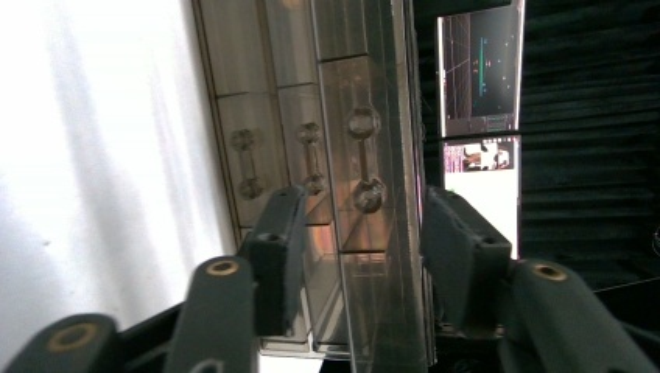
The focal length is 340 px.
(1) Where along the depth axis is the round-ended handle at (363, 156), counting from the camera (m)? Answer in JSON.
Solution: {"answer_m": 0.139}
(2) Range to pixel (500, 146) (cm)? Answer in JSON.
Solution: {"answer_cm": 155.4}
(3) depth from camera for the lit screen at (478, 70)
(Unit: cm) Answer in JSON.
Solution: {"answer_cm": 155.2}
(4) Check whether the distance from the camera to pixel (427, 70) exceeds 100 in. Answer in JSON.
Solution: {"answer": false}
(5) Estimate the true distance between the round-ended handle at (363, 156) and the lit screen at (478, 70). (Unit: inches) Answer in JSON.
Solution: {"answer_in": 64.9}
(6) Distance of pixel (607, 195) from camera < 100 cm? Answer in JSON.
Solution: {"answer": false}
